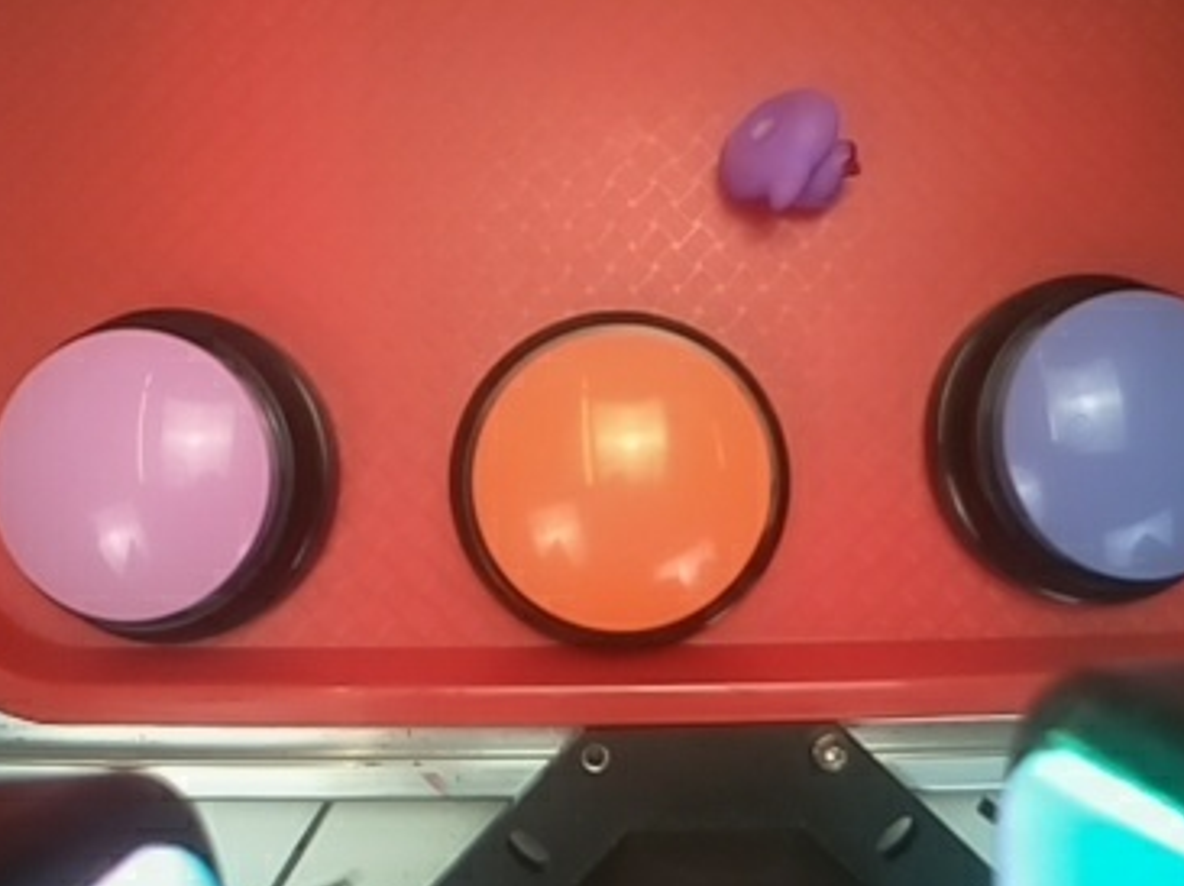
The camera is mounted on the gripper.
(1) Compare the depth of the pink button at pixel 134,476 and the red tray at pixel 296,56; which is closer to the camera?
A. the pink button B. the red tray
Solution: A
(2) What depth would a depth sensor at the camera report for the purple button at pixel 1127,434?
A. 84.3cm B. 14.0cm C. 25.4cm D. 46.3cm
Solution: C
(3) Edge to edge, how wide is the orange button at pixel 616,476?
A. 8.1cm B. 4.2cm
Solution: A
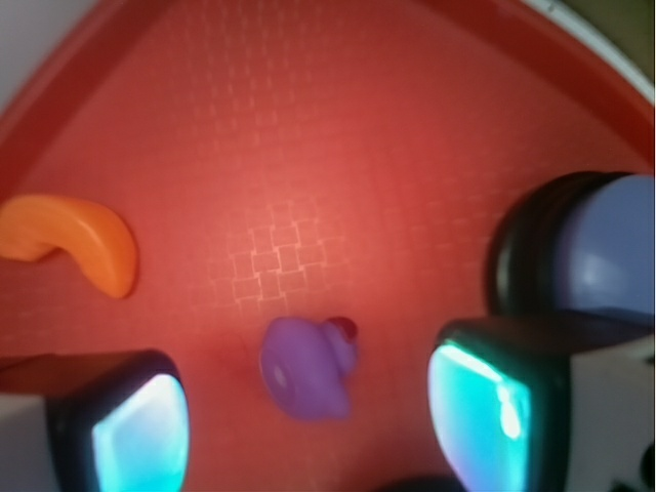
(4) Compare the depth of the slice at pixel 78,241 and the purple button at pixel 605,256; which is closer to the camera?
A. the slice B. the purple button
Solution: B
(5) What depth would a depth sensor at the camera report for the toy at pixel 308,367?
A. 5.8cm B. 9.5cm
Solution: B
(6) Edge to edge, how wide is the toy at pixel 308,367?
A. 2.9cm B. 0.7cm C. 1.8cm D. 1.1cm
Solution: A
